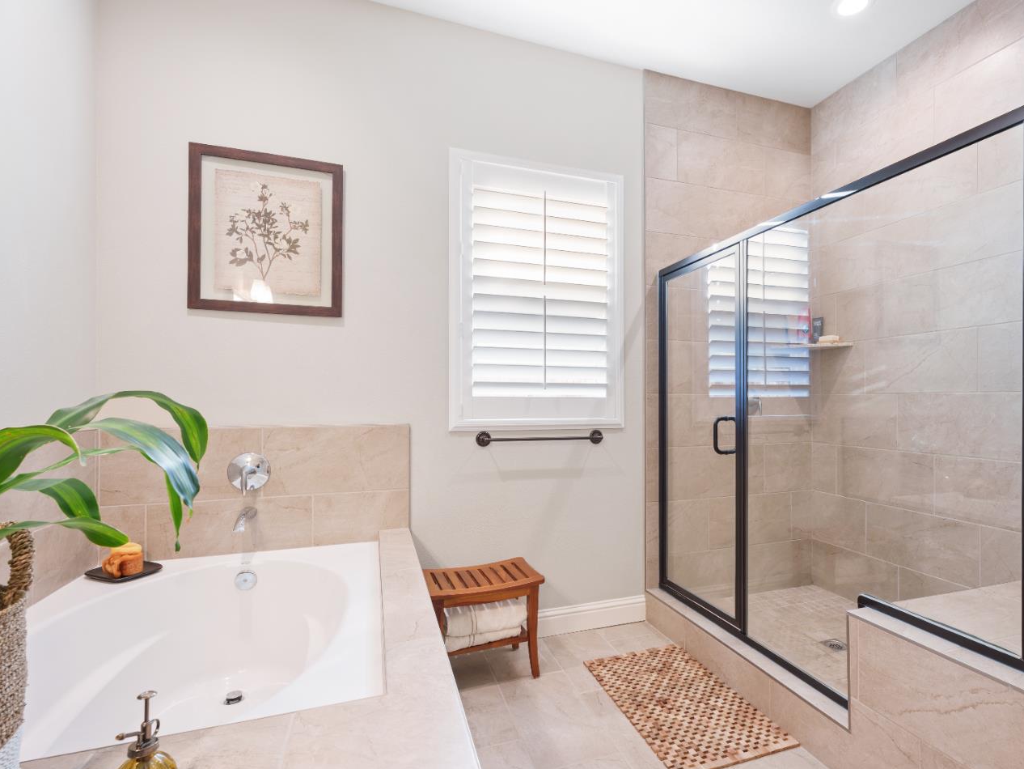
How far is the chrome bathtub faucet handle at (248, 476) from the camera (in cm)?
227.7
